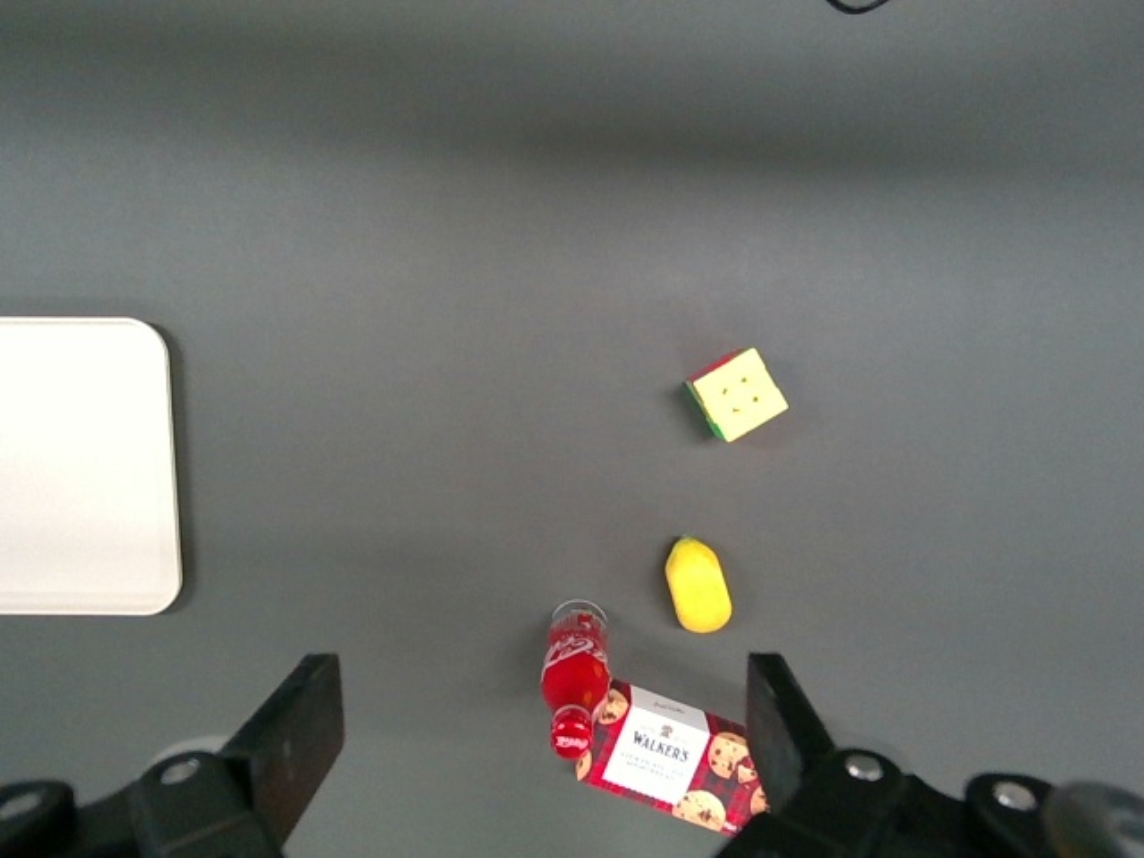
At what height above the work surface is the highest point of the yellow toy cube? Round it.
Its top is 6cm up.

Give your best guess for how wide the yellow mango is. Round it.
Just about 5cm.

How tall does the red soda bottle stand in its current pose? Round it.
Its top is 18cm up.

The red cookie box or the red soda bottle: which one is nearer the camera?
The nearer one is the red soda bottle.

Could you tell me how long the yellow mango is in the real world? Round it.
It's 8cm long.

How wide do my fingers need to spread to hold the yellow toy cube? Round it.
6cm or so.

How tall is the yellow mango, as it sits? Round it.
Its top is 5cm up.

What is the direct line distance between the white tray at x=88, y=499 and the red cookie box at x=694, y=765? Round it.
I'd say 59cm.

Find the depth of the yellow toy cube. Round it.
Its depth is about 55cm.

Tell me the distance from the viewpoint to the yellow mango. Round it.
Looks like 57cm.

